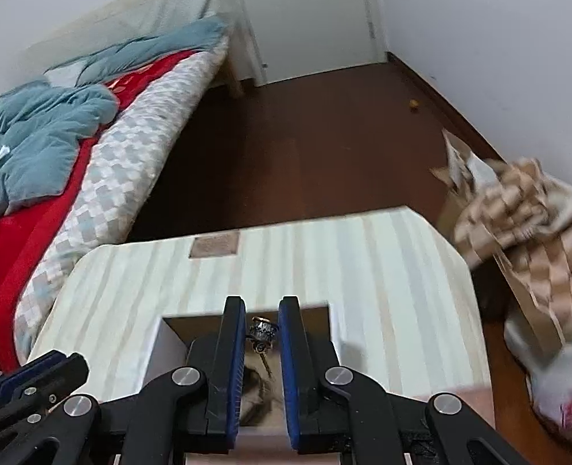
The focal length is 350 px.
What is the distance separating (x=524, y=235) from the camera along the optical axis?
639 millimetres

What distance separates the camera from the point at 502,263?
0.616m

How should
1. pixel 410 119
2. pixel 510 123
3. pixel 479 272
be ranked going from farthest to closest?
1. pixel 410 119
2. pixel 510 123
3. pixel 479 272

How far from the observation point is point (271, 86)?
2.292m

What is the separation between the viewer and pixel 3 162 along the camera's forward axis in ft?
2.399

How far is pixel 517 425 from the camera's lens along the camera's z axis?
0.567 metres

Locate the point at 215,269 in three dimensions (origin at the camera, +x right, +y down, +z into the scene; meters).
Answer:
(-0.098, 0.052, 0.484)

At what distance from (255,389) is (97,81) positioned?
6.721ft

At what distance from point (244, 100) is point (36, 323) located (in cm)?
201.0

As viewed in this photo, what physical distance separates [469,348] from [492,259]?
1.568ft

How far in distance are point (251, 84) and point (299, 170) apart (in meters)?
1.223

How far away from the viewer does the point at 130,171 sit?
0.778 meters

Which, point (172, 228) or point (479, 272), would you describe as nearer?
point (479, 272)

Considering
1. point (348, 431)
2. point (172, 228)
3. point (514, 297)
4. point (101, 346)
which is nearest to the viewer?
point (348, 431)

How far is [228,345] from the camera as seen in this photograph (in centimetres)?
9.2

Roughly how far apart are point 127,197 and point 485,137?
1271 millimetres

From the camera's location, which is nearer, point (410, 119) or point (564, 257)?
point (564, 257)

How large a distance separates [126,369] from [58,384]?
0.265m

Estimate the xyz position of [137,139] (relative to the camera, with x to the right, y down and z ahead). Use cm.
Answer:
(-40.2, -25.1, 87.9)

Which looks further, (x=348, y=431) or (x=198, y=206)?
(x=198, y=206)

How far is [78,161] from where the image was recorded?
0.765 meters

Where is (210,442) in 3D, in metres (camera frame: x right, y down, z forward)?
(-0.015, 0.045, 0.065)

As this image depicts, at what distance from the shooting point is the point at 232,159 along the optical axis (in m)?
1.646
